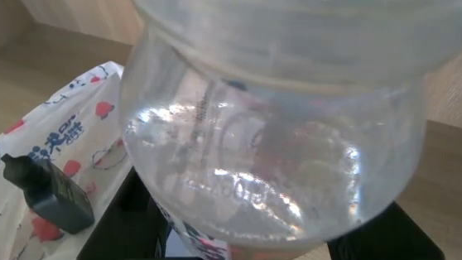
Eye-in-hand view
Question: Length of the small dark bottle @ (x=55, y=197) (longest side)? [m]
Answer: roughly 0.130 metres

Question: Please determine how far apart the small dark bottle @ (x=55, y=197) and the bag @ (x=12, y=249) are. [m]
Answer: roughly 0.110 metres

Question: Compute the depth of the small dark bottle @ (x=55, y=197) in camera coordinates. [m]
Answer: roughly 0.300 metres

